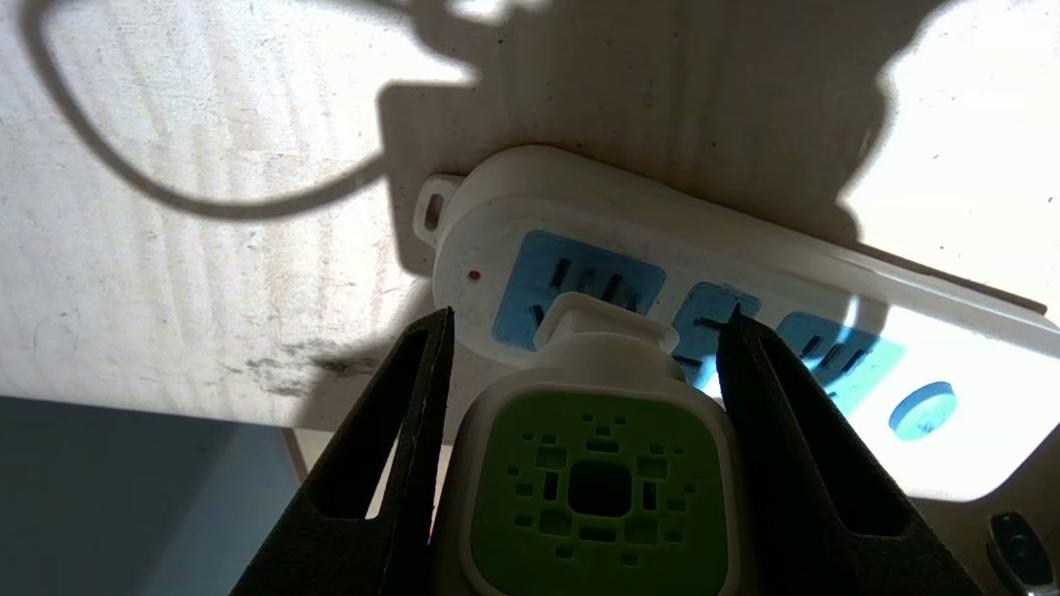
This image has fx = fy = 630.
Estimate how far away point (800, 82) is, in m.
0.15
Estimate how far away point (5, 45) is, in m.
0.15
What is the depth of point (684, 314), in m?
0.15
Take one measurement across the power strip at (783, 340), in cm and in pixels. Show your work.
Real span ≈ 18.7 cm
Endpoints: (415, 218), (1051, 430)
Span in the image = √((1051 − 415)² + (430 − 218)²) = 670 px
